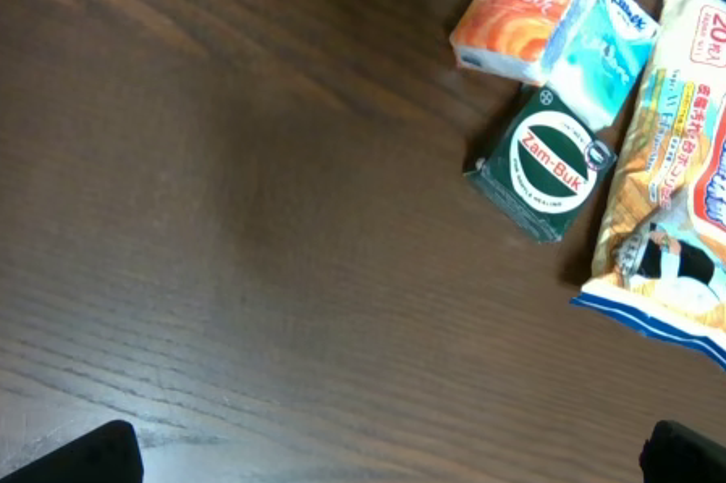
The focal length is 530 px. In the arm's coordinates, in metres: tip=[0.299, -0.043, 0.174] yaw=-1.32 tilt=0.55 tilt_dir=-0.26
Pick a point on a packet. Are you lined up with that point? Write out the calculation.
Packet: pixel (718, 154)
Where the gripper would land: (280, 337)
Offset right in the image ~ 0.244 m
Offset up in the image ~ 0.105 m
Image right, in the arm's axes = (cos(yaw), sin(yaw)) = (cos(-1.32), sin(-1.32)) = (0.248, -0.969)
Image up, in the arm's axes = (-sin(yaw), cos(yaw)) = (0.969, 0.248)
Move = offset right * image right + offset up * image up = 0.244 * (0.248, -0.969) + 0.105 * (0.969, 0.248) = (0.162, -0.210) m
Goal = tip + move = (0.299, -0.043) + (0.162, -0.210) = (0.461, -0.253) m
Distance to move = sqrt(0.162**2 + (-0.210)**2) = 0.265 m
Lined up (within 0.02 m)? 0.265 >= 0.02, so no
